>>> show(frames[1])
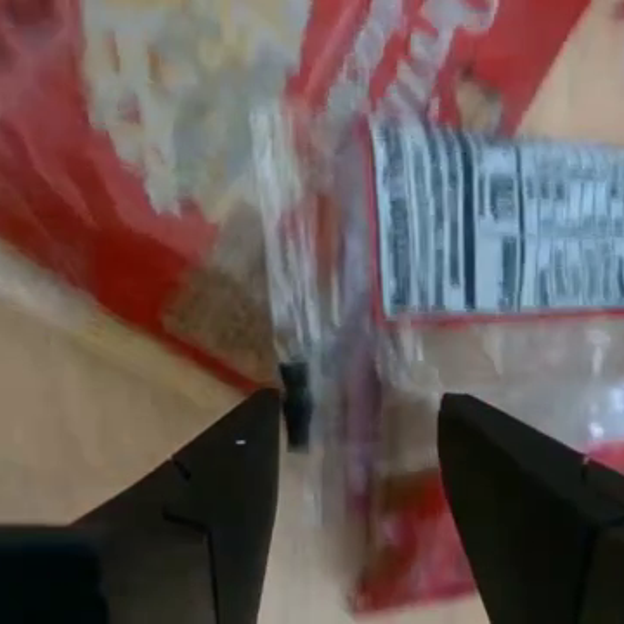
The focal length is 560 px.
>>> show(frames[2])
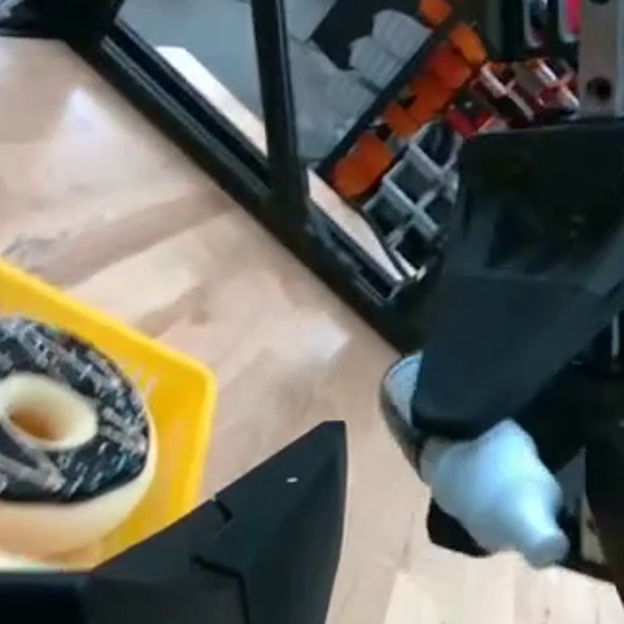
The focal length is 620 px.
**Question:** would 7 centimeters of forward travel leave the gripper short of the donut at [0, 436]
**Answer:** No.

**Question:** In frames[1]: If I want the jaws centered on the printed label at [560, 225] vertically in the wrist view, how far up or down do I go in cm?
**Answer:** 3.2 up

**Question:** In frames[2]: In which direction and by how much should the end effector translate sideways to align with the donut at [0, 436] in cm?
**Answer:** 12.2 to the left

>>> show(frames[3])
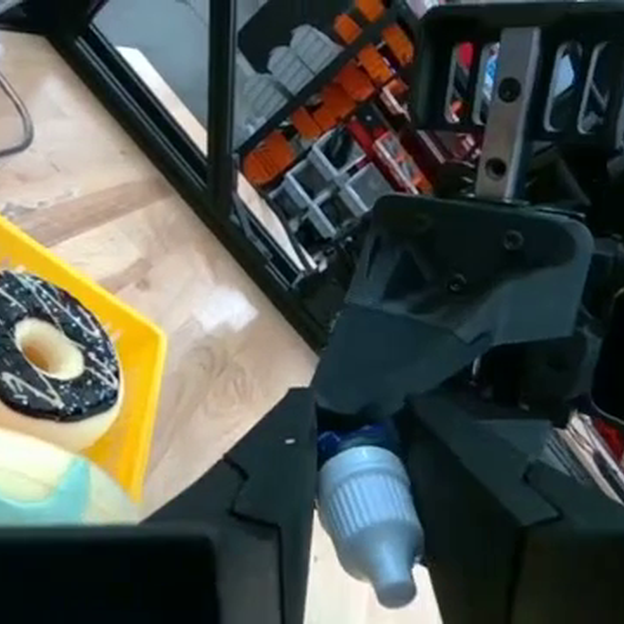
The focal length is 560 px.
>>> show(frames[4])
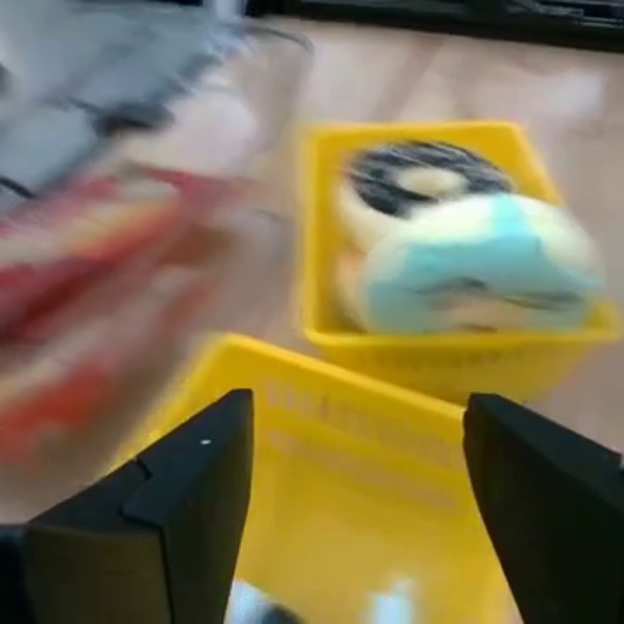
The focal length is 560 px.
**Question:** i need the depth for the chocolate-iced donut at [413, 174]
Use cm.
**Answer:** 25.2

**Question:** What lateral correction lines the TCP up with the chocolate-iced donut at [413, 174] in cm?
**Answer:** 3.9 to the right

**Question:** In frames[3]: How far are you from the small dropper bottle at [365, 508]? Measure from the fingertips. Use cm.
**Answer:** 2.3

